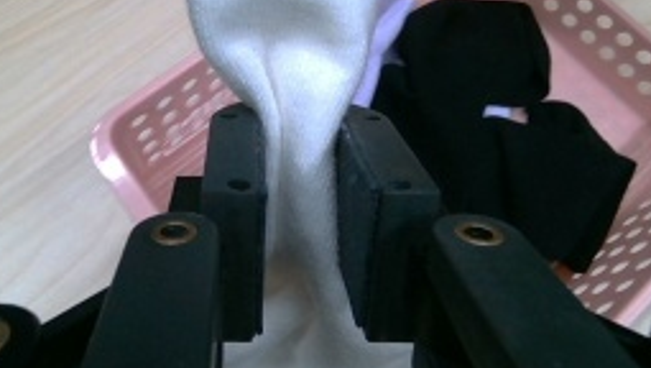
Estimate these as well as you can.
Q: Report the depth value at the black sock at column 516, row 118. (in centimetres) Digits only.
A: 35.6
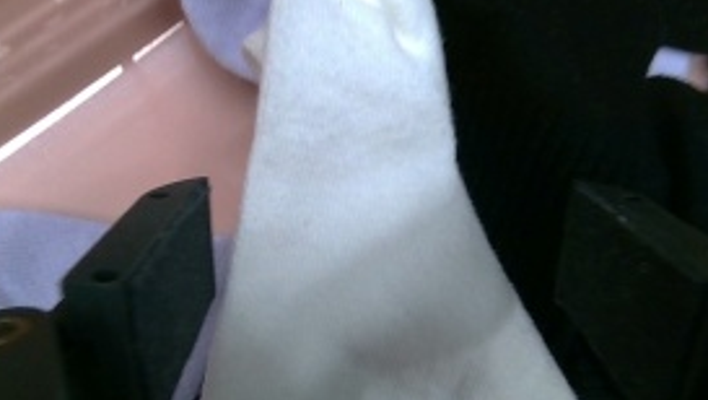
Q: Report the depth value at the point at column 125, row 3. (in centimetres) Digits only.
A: 12.4
